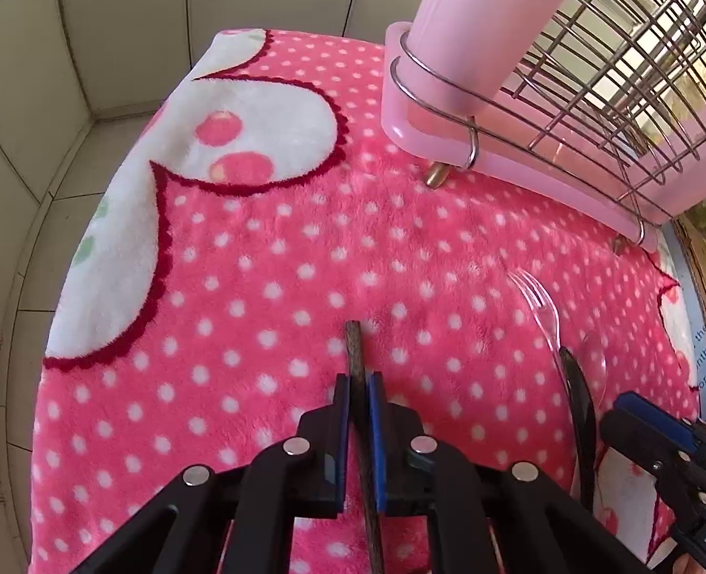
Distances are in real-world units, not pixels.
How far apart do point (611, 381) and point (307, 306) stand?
0.204 m

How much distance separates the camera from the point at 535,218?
19.6cm

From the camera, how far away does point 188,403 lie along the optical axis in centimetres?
11.2

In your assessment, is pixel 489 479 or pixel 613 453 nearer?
pixel 489 479

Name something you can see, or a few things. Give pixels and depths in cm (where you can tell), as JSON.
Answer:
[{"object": "thin dark stick", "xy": [362, 418]}, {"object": "pink polka-dot blanket", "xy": [256, 270], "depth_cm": 14.1}, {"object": "pink drip tray", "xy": [547, 175], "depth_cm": 16.7}]

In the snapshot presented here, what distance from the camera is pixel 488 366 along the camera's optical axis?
0.483ft

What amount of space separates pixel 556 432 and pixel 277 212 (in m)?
0.188

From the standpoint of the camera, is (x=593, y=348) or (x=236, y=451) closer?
(x=236, y=451)

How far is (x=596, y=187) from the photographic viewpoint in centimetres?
17.2

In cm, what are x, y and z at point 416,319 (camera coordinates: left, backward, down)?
(-2.9, -14.7, 1.5)

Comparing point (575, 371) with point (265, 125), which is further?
point (265, 125)

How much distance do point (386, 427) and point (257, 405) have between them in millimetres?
60

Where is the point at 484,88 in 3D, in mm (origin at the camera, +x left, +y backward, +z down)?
(-67, -136, -104)

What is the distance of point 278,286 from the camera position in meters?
0.140

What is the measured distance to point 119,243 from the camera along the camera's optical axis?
12.7 centimetres

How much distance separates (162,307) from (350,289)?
0.085m

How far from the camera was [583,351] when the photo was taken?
16.3 cm

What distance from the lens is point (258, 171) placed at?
163mm
